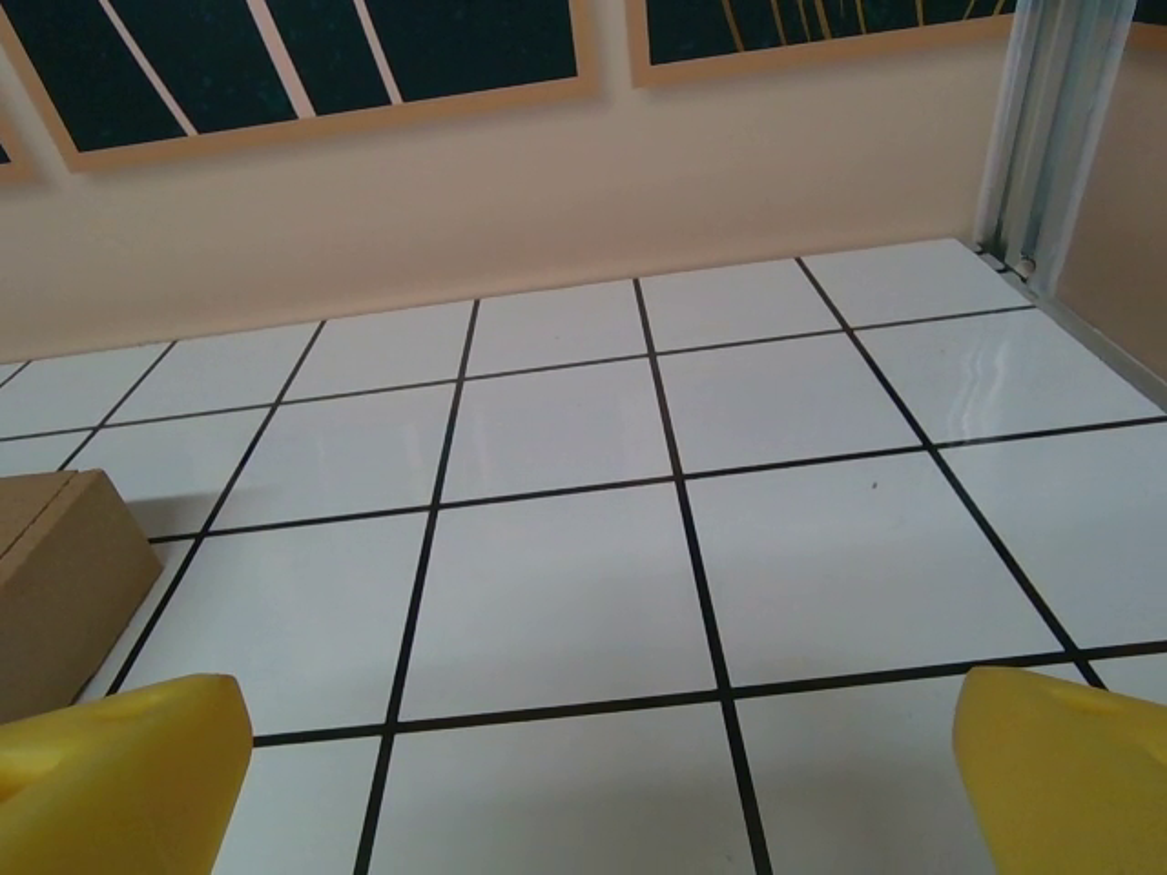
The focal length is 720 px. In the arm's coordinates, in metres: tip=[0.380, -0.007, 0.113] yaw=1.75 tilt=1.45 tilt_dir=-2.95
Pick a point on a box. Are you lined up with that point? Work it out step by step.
Box: pixel (55, 584)
Spot straight below the gripper: below the picture
Gap right in the picture ≈ -0.184 m
Gap up in the picture ≈ 0.110 m
Picture right, in the arm's axes = (cos(yaw), sin(yaw)) = (cos(1.75), sin(1.75)) = (-0.178, 0.984)
Picture up, in the arm's axes = (-sin(yaw), cos(yaw)) = (-0.984, -0.178)
Move = gap right × picture right + gap up × picture up = -0.184 × (-0.178, 0.984) + 0.110 × (-0.984, -0.178) = (-0.075, -0.201) m
New position = tip + move = (0.380, -0.007) + (-0.075, -0.201) = (0.305, -0.208) m
Distance to move = √((-0.075)² + (-0.201)²) = 0.215 m
Lined up (within 0.02 m)? 0.215 ≥ 0.02, so no
